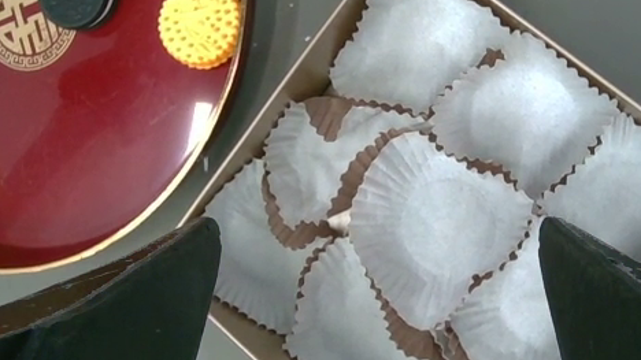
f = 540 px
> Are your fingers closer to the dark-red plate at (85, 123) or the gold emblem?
the dark-red plate
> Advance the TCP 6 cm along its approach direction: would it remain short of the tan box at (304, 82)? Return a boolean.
true
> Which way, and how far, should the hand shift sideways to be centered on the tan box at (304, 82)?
3.6 cm left
